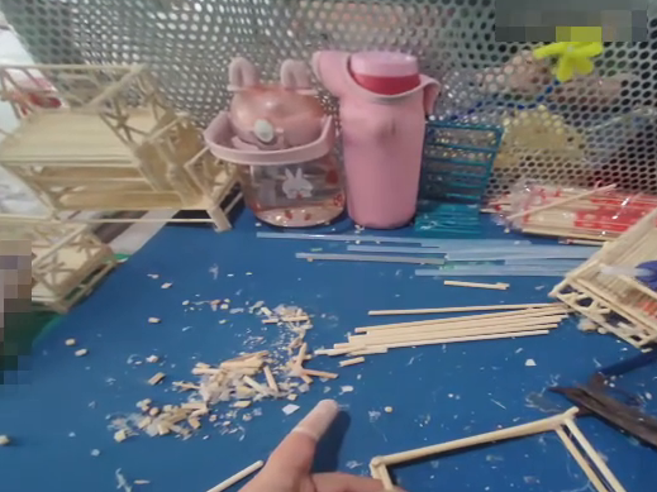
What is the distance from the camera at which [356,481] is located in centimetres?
18.5

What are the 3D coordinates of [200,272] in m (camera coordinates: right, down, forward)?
(-0.121, 0.038, 0.420)

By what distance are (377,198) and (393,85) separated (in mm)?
129

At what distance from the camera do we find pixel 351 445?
23.0 cm

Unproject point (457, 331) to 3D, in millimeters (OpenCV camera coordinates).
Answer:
(108, 93, 308)

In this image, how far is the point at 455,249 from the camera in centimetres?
42.4

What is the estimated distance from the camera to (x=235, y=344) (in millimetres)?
326

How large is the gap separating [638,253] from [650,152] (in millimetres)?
282

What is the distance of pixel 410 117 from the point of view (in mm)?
389

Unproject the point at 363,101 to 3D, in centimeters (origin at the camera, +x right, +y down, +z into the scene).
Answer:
(3.5, -15.6, 37.8)

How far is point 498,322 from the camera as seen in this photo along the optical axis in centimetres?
30.9

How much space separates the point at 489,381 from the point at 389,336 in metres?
0.092

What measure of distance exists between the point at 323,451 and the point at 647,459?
0.700 feet

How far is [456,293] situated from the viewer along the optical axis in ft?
1.171

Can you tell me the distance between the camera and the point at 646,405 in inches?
8.87

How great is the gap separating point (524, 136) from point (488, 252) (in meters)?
0.240

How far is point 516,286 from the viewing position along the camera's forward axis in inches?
14.07
